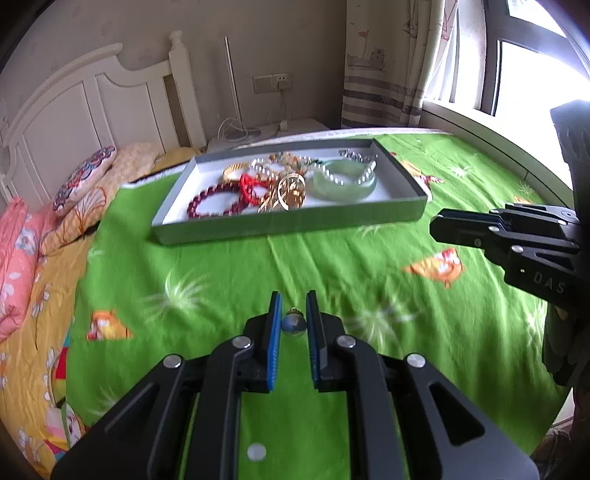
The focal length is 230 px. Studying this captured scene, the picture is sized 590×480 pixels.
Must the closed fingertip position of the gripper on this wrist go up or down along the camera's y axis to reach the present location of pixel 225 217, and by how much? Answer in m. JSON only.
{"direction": "up", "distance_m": 0.058}

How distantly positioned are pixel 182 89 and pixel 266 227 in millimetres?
913

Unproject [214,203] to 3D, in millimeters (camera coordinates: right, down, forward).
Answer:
(-98, -49, 266)

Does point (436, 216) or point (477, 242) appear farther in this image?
point (436, 216)

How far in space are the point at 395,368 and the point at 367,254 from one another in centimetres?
13.9

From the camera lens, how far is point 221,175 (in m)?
0.316

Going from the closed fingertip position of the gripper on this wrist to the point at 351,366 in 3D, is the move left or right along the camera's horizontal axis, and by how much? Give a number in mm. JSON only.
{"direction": "right", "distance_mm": 19}

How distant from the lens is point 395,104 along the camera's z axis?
0.660 metres

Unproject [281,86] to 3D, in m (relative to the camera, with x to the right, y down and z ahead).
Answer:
(-0.058, -0.720, 0.870)

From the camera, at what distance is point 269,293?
178mm

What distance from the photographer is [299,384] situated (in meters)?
0.126

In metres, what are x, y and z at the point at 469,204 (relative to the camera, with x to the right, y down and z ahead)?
(0.242, -0.053, 0.242)

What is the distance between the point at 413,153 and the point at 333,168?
0.631ft

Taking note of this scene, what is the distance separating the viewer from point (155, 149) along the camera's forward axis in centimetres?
81.3

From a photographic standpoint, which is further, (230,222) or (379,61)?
(379,61)

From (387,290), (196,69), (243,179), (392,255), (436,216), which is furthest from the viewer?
(196,69)

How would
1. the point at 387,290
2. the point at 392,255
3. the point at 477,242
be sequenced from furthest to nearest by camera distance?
the point at 392,255
the point at 387,290
the point at 477,242

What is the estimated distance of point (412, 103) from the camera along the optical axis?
1.721 ft

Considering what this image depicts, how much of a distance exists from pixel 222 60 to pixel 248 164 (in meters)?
0.808

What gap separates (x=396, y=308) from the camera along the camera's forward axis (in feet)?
0.519

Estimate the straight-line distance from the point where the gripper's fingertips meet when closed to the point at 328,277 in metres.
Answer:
0.061

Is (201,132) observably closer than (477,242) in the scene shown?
No

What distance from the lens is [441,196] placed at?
0.255 meters

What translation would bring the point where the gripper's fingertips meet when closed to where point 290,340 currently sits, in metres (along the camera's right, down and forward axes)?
(-0.002, 0.034, 0.018)

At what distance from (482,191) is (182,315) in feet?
1.404

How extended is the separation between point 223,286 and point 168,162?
0.812m

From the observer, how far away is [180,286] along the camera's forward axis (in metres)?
0.186
